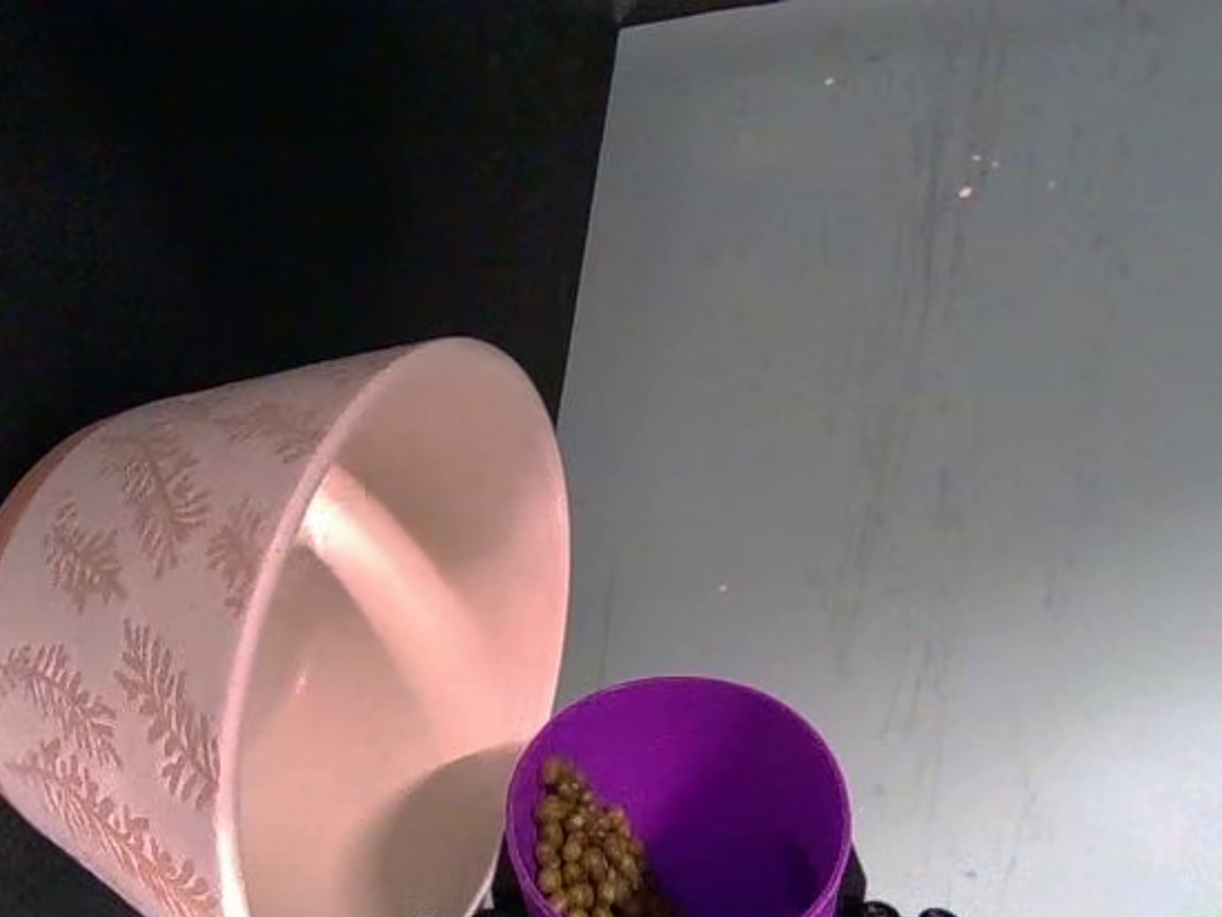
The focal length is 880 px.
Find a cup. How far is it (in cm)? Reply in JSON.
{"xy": [261, 622], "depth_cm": 12.0}
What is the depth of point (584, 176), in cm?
40.9
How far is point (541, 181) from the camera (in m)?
0.368
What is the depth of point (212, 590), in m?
0.123
